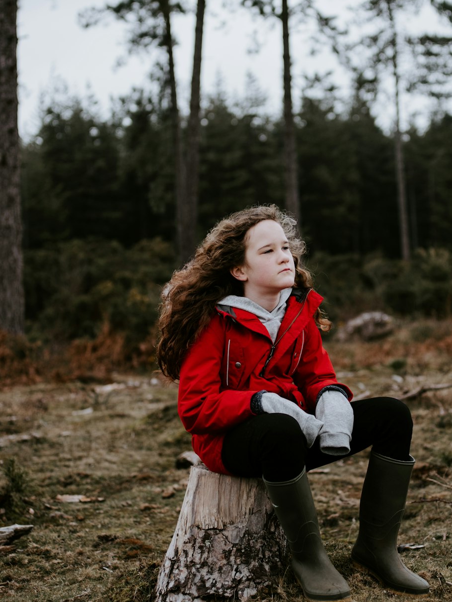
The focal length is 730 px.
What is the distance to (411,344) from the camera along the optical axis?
35.6ft

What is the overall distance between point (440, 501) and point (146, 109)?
18259 mm

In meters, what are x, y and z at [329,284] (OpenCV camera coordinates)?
(2.96, -0.49, 20.52)

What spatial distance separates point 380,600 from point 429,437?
2.89 meters

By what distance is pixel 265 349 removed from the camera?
3.07 m

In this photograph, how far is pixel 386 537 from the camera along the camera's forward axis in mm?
3027

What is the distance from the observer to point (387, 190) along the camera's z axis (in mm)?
47105

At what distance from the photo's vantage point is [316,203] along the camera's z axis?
42.9 metres

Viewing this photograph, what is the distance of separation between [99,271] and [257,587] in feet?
50.6

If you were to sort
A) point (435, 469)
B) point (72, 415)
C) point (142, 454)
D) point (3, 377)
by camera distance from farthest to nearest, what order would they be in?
point (3, 377) → point (72, 415) → point (142, 454) → point (435, 469)

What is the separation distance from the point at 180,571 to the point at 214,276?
3.99 feet

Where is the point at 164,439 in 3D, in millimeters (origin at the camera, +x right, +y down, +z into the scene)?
(-510, 1163, 6278)

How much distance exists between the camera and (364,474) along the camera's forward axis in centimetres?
503

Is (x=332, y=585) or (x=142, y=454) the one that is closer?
(x=332, y=585)

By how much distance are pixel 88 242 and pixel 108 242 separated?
0.84m

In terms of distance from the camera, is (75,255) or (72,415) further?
(75,255)

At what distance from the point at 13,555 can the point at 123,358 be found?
6810mm

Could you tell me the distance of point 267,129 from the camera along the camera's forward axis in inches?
1672

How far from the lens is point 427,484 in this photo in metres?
4.52

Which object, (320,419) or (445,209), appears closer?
(320,419)

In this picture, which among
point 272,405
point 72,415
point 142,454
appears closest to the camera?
point 272,405

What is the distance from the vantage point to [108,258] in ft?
76.0

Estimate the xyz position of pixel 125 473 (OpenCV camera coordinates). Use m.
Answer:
(-0.71, 1.22, 5.32)
